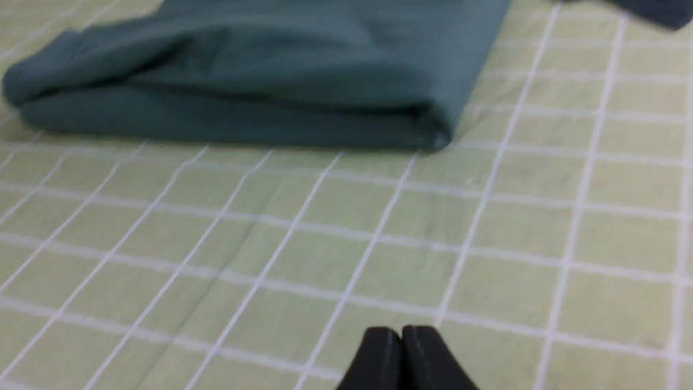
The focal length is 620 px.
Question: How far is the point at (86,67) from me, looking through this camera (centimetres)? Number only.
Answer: 45.9

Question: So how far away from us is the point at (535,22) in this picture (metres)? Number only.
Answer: 0.488

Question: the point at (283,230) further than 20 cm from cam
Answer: yep

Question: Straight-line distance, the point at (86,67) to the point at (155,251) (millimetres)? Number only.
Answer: 168

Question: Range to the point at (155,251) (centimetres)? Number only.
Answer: 37.3

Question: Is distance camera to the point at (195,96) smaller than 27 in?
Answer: yep

